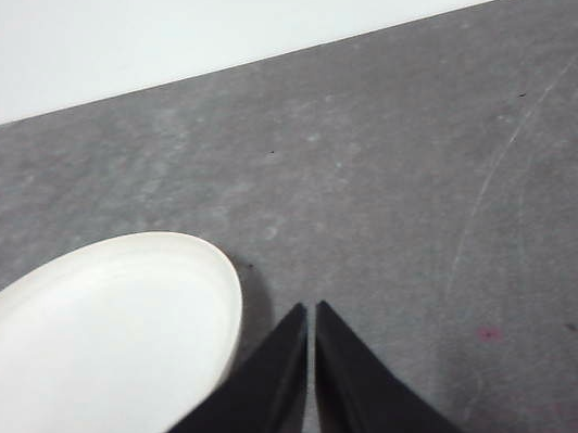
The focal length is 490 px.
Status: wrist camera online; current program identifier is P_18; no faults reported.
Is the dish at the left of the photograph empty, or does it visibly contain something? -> The visible part of the dish appears to be empty.
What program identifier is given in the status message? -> P_18
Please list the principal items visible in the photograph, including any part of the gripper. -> White dish, grey tabletop, dark gripper fingers
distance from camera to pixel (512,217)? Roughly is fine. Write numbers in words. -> thirty centimetres
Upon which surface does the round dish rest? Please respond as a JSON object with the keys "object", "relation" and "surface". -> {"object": "dish", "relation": "on", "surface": "dark grey tabletop"}
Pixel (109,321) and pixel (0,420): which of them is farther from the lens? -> pixel (109,321)
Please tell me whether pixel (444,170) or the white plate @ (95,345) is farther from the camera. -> pixel (444,170)
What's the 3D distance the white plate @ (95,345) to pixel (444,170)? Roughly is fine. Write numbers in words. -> twenty-seven centimetres
